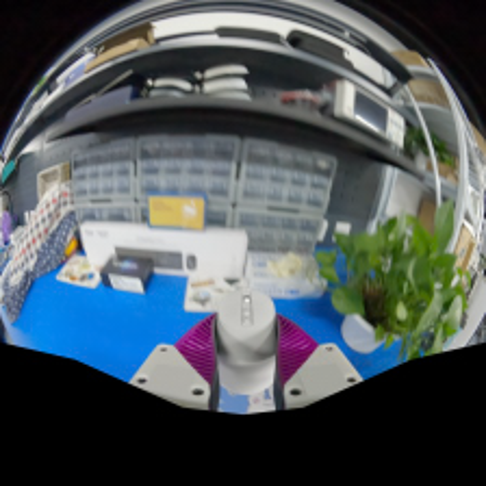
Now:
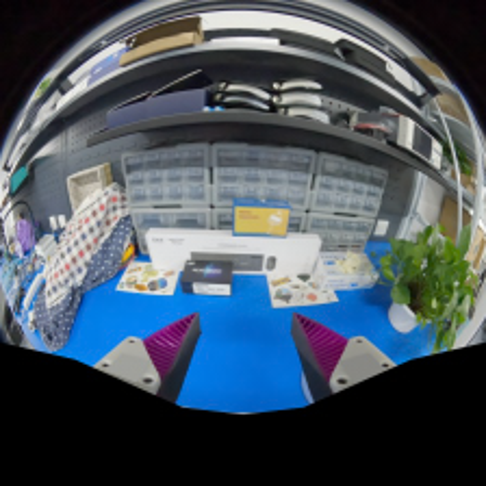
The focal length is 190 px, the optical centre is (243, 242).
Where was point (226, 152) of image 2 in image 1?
[148, 144]
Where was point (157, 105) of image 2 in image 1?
[96, 104]
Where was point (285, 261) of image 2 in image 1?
[206, 260]
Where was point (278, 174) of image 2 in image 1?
[198, 164]
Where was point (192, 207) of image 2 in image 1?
[119, 201]
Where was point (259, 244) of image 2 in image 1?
[176, 238]
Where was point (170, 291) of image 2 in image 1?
[93, 284]
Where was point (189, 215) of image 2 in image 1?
[118, 210]
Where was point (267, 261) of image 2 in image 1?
[187, 259]
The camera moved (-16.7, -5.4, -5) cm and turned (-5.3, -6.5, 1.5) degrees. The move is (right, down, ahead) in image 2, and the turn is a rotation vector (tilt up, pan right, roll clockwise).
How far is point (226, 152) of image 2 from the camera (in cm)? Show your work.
Same point in image 1: (148, 144)
Lens distortion: too large to triangulate
Depth ≈ 45.5 cm
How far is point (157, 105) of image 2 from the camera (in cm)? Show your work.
Same point in image 1: (96, 104)
Lens distortion: too large to triangulate
Depth ≈ 31.5 cm
